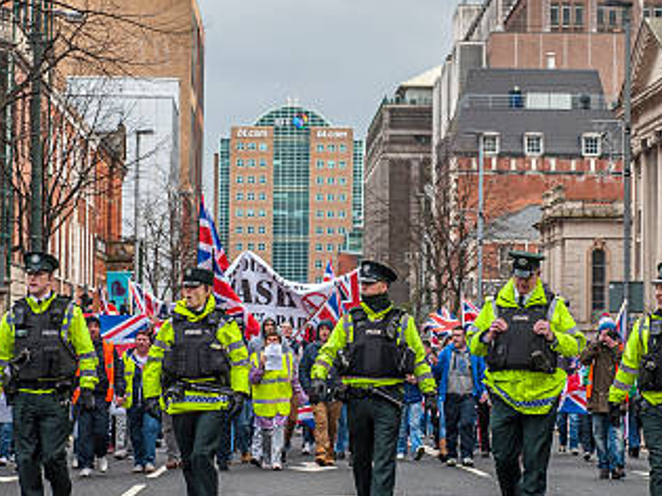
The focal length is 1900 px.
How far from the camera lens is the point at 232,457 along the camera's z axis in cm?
2497

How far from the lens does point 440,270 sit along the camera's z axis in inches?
2904

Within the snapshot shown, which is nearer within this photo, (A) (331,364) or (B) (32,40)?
(A) (331,364)

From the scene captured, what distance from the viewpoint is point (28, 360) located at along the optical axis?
43.9ft

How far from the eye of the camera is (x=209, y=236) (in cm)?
1972

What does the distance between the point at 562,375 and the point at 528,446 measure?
1.85 ft

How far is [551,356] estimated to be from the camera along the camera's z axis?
13.3 metres

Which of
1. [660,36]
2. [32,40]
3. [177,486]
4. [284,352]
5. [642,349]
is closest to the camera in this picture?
[642,349]

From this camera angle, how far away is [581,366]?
22.4 metres

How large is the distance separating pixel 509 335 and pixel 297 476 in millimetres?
8134

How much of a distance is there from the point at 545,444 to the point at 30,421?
144 inches

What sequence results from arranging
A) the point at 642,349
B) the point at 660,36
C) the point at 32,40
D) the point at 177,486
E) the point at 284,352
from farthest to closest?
the point at 660,36, the point at 32,40, the point at 284,352, the point at 177,486, the point at 642,349

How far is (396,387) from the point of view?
13.8 m

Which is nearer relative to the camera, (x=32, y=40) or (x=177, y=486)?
(x=177, y=486)

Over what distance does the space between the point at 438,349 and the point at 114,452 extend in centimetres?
473

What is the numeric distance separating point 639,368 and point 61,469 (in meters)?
4.15

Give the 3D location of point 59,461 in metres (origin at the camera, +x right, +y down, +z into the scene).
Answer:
(-1.94, 1.53, 13.56)

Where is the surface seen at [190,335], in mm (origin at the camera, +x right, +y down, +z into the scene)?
(-1033, 641, 13902)

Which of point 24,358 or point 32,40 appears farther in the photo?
point 32,40

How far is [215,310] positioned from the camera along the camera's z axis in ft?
46.5

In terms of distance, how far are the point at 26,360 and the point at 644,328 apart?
14.2ft

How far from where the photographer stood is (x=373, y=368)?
45.0 feet

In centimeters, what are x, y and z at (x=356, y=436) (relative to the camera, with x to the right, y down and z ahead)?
(18, 137, 1385)
